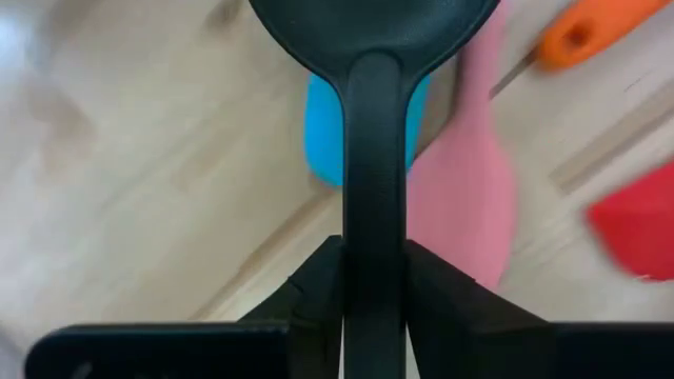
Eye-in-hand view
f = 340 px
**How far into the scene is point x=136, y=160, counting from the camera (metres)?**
Roughly 0.158 metres.

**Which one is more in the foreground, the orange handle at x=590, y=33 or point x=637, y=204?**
The orange handle at x=590, y=33.

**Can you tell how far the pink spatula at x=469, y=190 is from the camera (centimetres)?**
Roughly 14.9 centimetres.

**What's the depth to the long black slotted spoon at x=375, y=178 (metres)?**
Roughly 0.090 metres.

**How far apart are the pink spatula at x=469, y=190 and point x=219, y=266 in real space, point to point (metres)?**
Roughly 0.122 metres.

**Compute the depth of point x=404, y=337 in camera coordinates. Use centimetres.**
Roughly 8.8 centimetres.

